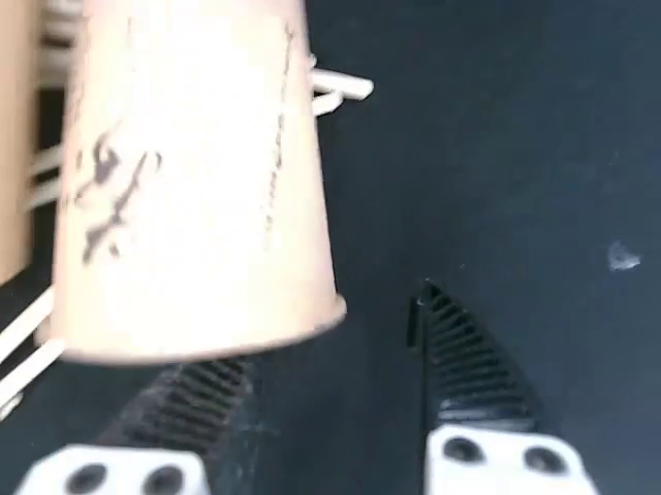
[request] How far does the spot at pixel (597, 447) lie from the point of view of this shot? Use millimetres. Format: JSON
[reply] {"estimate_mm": 294}
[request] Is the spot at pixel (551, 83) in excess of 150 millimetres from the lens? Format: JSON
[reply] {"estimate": true}
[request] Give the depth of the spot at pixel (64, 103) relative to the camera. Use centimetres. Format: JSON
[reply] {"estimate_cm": 14.3}
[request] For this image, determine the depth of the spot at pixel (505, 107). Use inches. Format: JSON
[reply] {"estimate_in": 8.6}
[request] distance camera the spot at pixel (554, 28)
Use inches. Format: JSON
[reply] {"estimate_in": 8.9}
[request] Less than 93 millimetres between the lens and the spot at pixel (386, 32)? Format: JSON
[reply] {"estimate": false}
